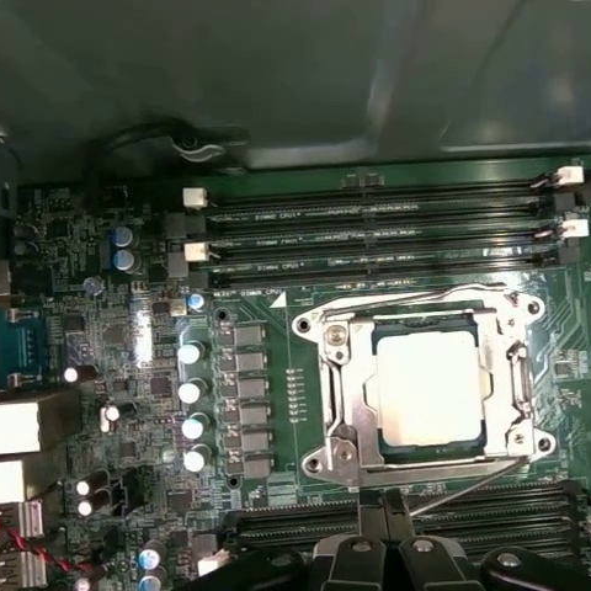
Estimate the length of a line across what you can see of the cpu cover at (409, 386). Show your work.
Physical size: about 8.3 cm
Opposite edges: (322, 393), (530, 377)
Size in the image = sqrt((530 - 322)^2 + (393 - 377)^2) = 209 px
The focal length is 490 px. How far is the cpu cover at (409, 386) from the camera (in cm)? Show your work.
Depth = focal length * physical size / size in the image = 490 * 8.3 / 209 = 19.5 cm
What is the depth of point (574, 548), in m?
0.19
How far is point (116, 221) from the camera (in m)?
0.19
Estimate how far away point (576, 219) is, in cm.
18.4
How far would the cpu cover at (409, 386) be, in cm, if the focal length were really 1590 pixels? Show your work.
Depth = focal length * physical size / size in the image = 1590 * 8.3 / 209 = 63.1 cm
